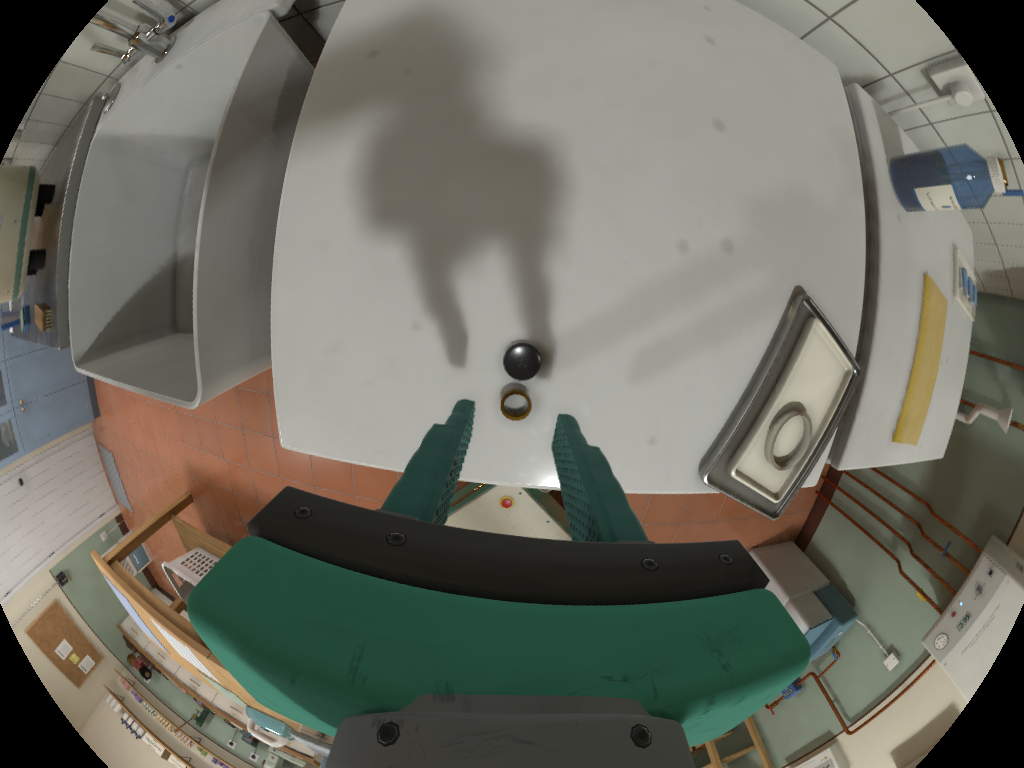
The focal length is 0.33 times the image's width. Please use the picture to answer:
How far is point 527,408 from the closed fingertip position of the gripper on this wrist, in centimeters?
4.2

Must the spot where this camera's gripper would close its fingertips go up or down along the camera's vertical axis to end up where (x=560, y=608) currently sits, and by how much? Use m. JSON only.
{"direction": "down", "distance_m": 0.017}

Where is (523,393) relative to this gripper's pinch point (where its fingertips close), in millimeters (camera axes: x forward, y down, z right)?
(34, -19, 7)

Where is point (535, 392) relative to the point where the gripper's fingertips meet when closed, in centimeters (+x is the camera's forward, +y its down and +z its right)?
(4.1, -1.9, 1.6)

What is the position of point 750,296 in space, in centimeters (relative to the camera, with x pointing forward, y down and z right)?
(22.5, -7.3, 20.0)

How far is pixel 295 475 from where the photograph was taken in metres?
1.242

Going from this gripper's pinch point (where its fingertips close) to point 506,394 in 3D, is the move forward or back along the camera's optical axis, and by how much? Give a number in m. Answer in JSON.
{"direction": "forward", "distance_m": 0.034}

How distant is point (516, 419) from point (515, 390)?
0.071 feet

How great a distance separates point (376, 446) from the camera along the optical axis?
26.1 centimetres

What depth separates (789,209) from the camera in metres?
0.202

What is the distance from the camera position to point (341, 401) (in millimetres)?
252

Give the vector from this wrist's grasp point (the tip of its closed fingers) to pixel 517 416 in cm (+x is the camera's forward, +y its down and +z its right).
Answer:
(4.1, -0.1, 0.3)

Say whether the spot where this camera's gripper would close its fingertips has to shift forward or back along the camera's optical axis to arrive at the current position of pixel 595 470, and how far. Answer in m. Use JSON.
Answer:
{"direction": "back", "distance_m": 0.072}

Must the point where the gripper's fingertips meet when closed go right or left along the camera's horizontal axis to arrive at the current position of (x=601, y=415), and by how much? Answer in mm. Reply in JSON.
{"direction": "right", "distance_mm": 68}

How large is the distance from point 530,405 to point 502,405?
0.067ft

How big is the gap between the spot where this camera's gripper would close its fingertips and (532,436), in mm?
54

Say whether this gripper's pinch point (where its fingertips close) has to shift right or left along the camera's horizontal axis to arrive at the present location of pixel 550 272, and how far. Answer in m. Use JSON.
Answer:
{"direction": "right", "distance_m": 0.026}

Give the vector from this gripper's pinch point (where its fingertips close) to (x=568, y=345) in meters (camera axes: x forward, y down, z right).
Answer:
(0.032, -0.053, 0.039)

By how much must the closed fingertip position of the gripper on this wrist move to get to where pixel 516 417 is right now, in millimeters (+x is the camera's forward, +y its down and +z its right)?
(39, -1, 2)
